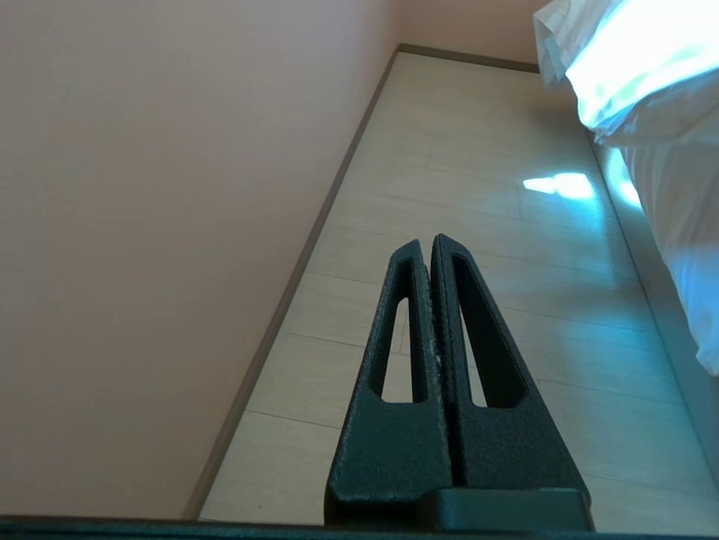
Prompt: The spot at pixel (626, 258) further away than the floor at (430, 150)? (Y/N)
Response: N.

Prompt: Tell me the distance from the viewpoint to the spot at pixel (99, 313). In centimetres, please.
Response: The depth is 47.0 centimetres.

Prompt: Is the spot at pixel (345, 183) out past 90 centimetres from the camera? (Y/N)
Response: Y.

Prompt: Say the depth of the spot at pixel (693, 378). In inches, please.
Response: Around 38.2 inches.

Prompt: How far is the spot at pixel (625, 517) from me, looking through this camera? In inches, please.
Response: Roughly 31.7 inches.

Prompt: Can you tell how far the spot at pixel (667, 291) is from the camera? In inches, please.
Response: Approximately 44.2 inches.

